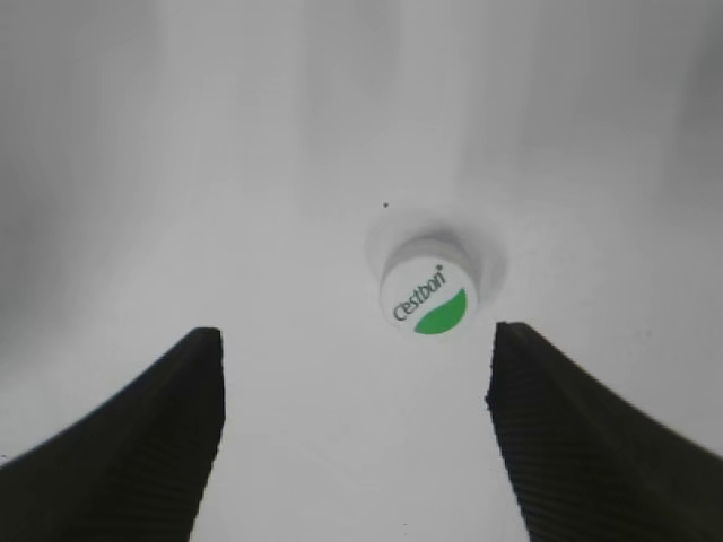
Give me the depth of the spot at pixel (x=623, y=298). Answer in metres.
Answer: About 0.168m.
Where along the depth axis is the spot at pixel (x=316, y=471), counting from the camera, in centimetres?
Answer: About 22.1cm.
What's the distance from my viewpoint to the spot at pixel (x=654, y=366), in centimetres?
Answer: About 17.5cm.
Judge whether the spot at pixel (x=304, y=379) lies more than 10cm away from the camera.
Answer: Yes.
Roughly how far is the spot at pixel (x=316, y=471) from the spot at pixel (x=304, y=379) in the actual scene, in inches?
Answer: About 1.7in.
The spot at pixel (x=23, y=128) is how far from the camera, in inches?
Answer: About 7.2in.
